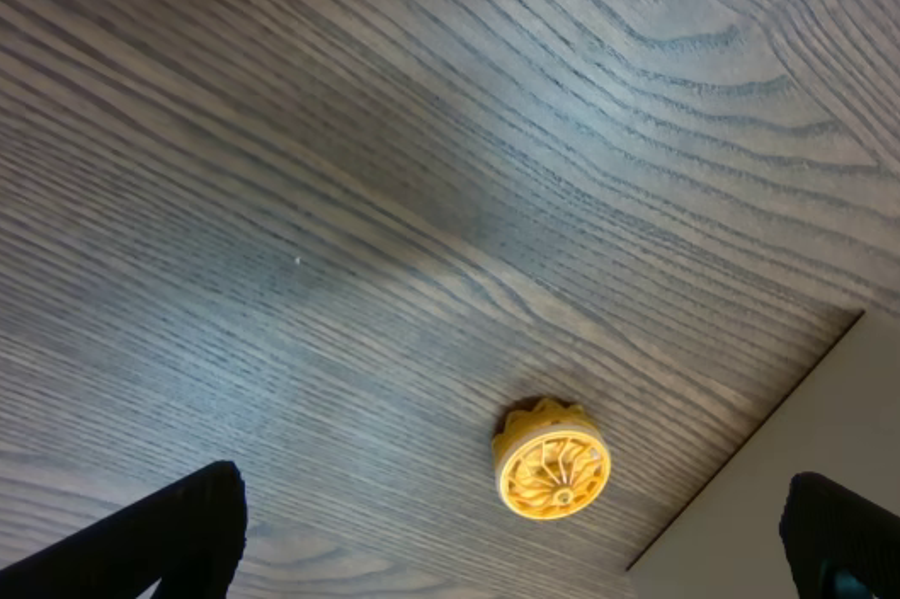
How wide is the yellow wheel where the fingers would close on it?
0.048 metres
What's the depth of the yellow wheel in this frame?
0.237 metres
